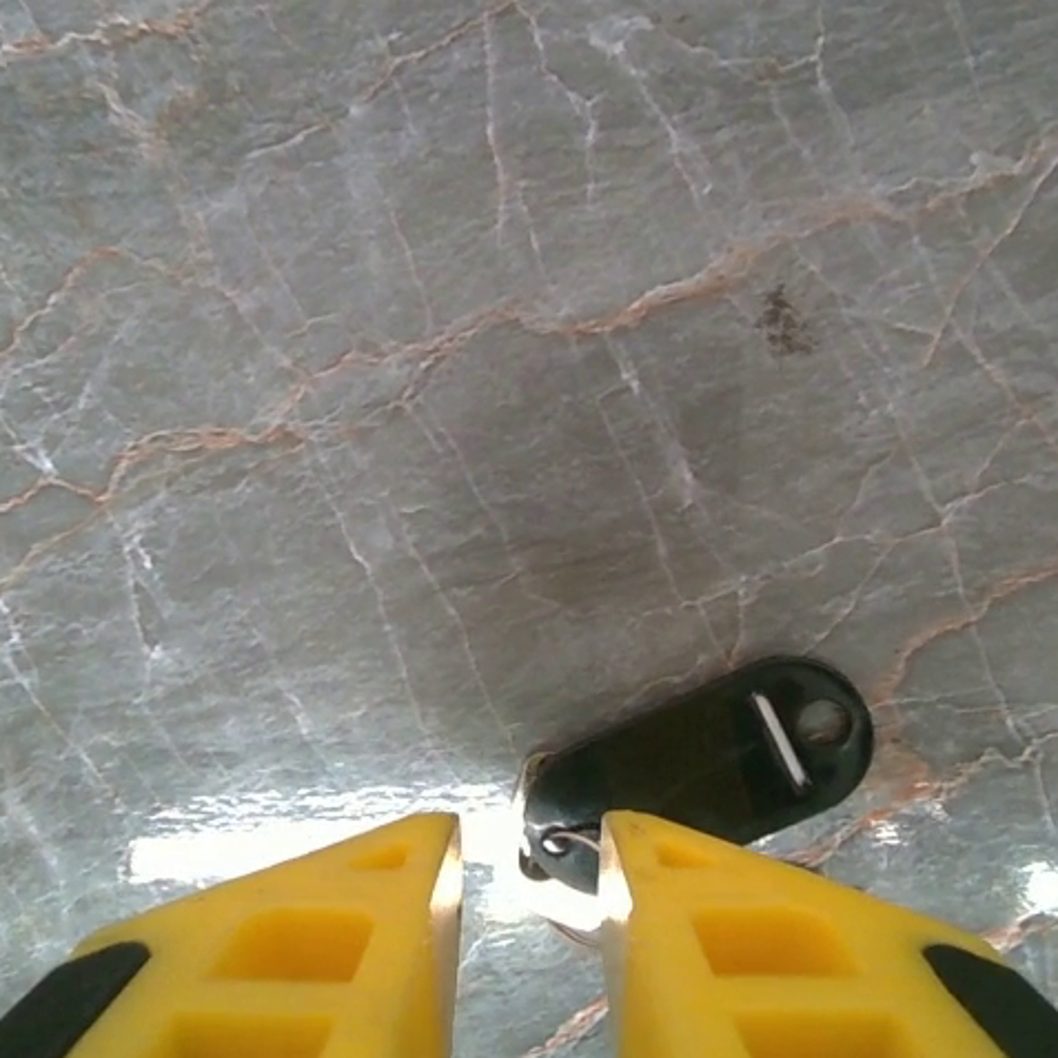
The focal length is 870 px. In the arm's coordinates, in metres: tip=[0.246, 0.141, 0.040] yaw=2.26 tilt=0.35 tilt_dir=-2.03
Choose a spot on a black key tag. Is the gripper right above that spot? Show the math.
Black key tag: pixel (755, 753)
Going straight down, the gripper lands at: (559, 760)
Gap right in the image ≈ 0.026 m
Gap up in the image ≈ 0.003 m
Image right, in the arm's axes = (cos(yaw), sin(yaw)) = (cos(2.26), sin(2.26)) = (-0.636, 0.772)
Image up, in the arm's axes = (-sin(yaw), cos(yaw)) = (-0.772, -0.636)
Move = gap right × image right + gap up × image up = 0.026 × (-0.636, 0.772) + 0.003 × (-0.772, -0.636) = (-0.019, 0.018) m
New position = tip + move = (0.246, 0.141) + (-0.019, 0.018) = (0.227, 0.159) m
Length of the move = √((-0.019)² + 0.018²) = 0.026 m
Lined up (within 0.02 m)? 0.026 ≥ 0.02, so no
